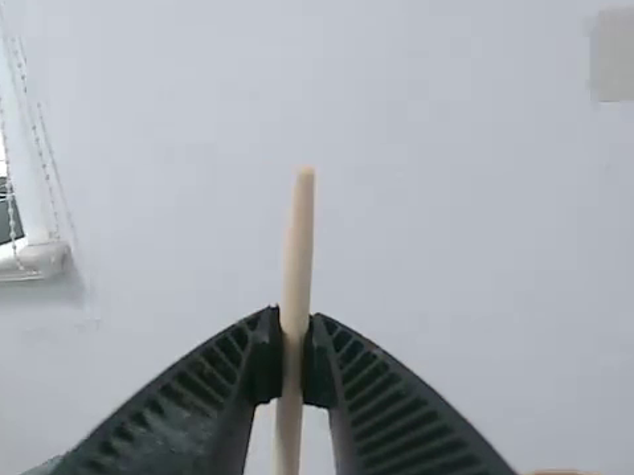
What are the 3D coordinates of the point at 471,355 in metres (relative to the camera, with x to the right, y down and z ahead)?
(0.128, 0.097, 0.495)

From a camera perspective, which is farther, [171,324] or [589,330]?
[171,324]

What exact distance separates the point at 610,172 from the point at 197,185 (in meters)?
0.354

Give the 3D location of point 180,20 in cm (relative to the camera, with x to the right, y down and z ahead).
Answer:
(-11.9, -18.9, 51.7)

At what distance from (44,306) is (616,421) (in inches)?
23.91

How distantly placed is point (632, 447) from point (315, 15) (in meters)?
0.416

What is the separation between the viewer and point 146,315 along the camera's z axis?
65.1 centimetres

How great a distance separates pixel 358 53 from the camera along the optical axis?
1.484ft

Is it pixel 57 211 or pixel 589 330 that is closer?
pixel 589 330

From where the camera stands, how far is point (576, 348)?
455 millimetres

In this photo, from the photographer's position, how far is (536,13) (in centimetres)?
38.6

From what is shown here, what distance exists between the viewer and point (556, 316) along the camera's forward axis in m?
0.452

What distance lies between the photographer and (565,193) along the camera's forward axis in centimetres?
41.6

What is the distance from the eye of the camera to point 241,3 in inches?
19.15

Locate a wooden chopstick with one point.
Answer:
(297, 246)

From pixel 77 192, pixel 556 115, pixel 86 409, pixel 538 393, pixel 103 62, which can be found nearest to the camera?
pixel 556 115

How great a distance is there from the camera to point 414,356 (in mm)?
519

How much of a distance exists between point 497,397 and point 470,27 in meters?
0.297
